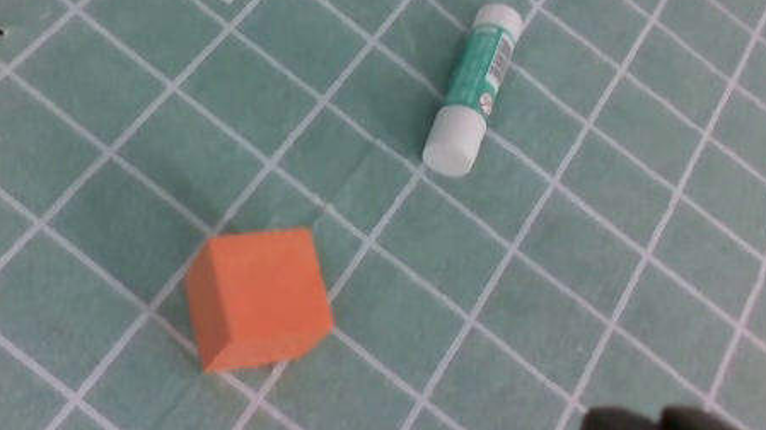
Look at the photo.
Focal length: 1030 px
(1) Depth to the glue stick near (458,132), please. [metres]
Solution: 0.412 metres
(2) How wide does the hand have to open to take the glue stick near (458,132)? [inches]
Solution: 0.7 inches
